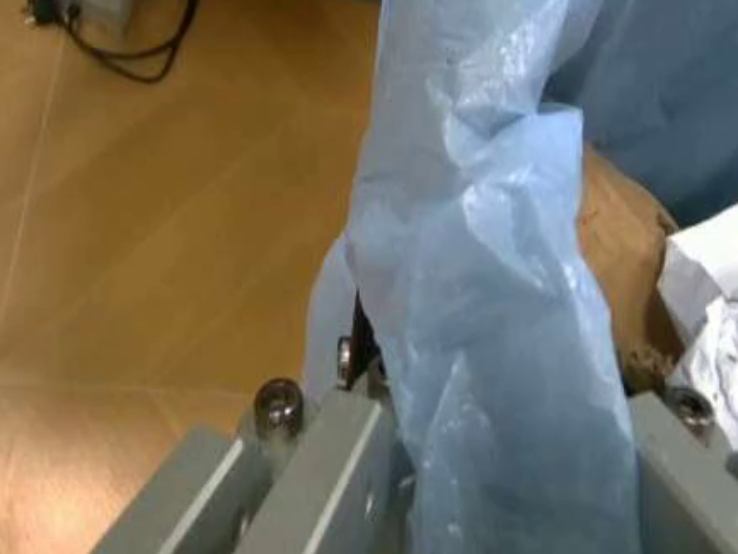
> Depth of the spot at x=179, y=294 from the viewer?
approximately 85.3cm
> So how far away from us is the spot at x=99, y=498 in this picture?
approximately 75.9cm
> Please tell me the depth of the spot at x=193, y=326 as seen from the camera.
approximately 84.5cm
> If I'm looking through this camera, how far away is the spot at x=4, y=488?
approximately 73.7cm
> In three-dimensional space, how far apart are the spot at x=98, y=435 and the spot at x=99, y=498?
approximately 6.2cm
